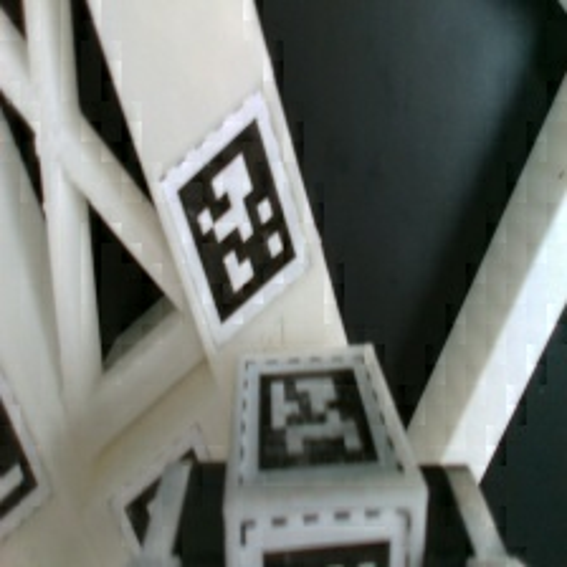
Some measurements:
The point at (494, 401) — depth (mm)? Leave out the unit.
180
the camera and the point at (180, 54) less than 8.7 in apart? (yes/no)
yes
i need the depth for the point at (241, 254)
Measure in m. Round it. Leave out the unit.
0.10
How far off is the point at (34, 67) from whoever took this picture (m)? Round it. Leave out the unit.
0.10
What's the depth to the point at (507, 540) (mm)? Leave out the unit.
233
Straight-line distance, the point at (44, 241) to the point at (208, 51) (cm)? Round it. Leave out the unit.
6
